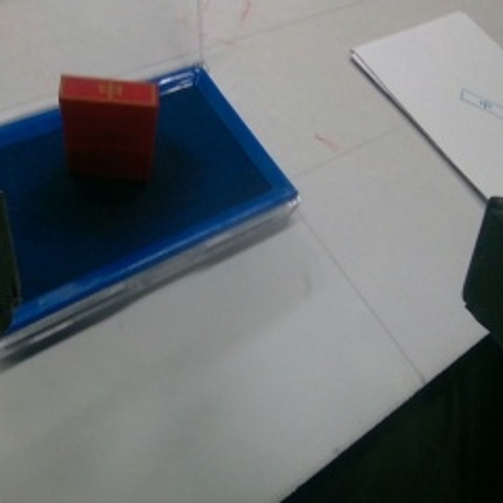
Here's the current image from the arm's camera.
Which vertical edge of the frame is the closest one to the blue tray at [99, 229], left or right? left
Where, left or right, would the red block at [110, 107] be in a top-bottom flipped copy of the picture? left
